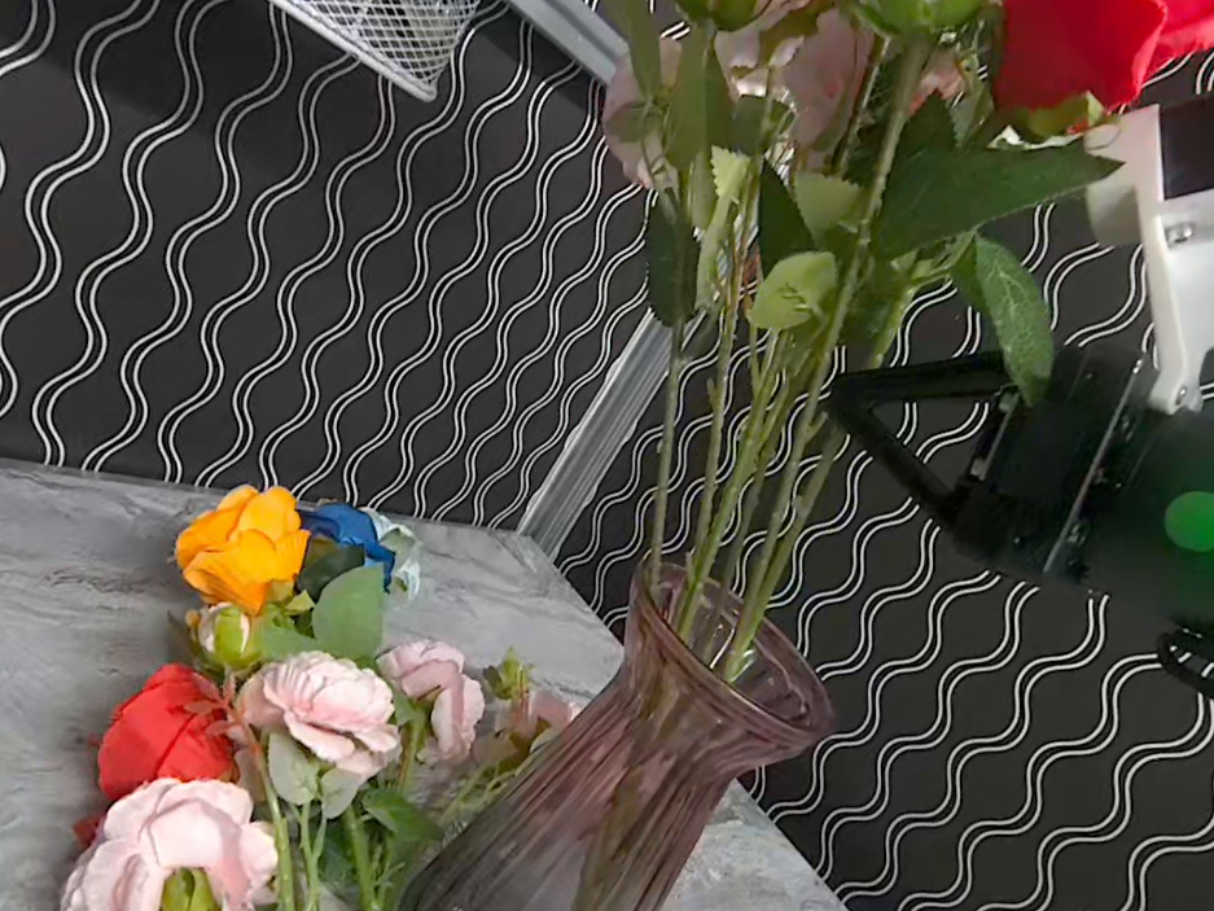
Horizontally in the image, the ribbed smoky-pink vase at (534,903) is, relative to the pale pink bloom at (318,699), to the right.
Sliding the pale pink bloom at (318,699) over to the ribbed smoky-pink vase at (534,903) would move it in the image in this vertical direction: down.
